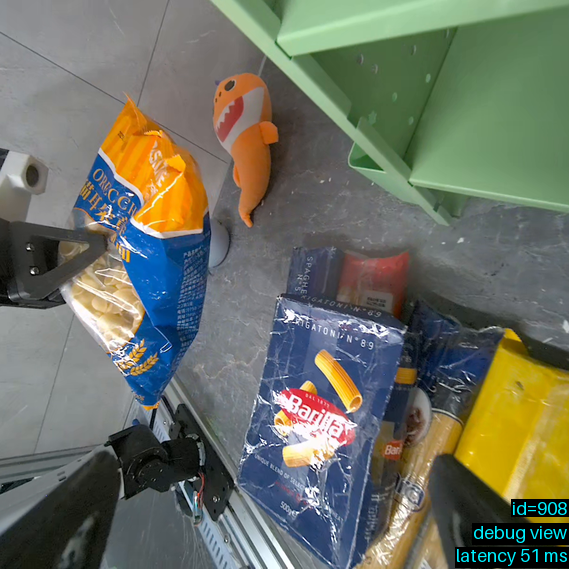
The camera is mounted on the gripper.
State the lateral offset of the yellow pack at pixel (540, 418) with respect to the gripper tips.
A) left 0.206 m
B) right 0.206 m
B
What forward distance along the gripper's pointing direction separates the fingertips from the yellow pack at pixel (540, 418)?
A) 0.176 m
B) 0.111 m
B
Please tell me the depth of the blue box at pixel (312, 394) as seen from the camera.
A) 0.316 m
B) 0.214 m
A
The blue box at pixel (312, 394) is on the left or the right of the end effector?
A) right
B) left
A
